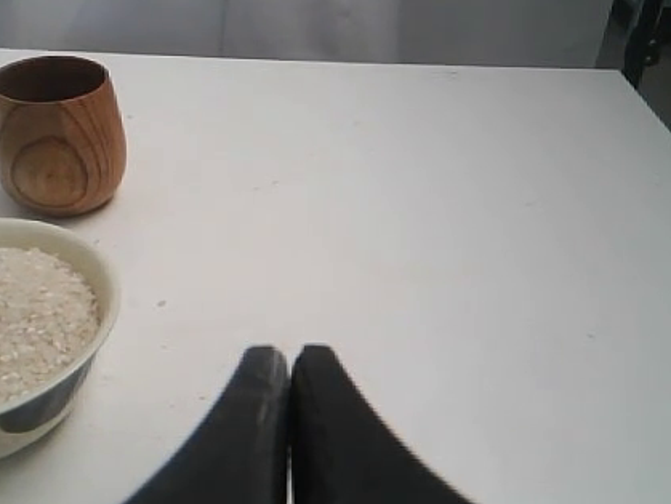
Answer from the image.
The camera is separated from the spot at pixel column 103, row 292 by 333 millimetres.
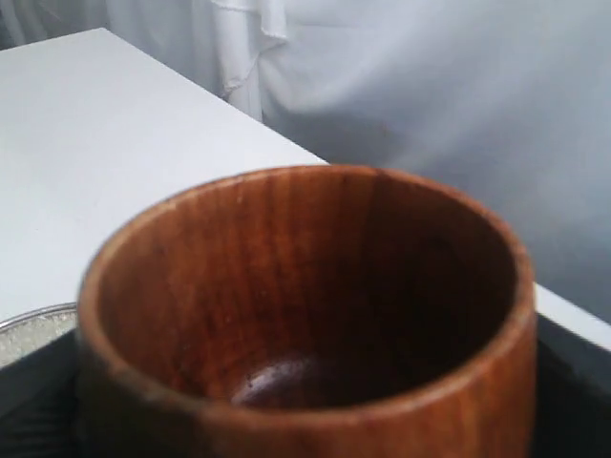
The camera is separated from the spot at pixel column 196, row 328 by 109 millimetres.
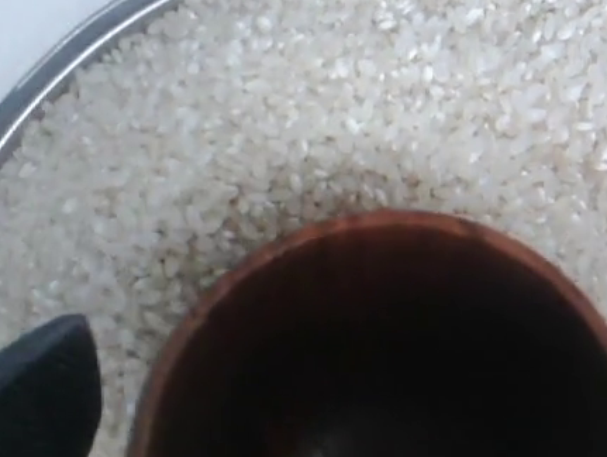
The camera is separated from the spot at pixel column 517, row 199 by 146 millimetres.
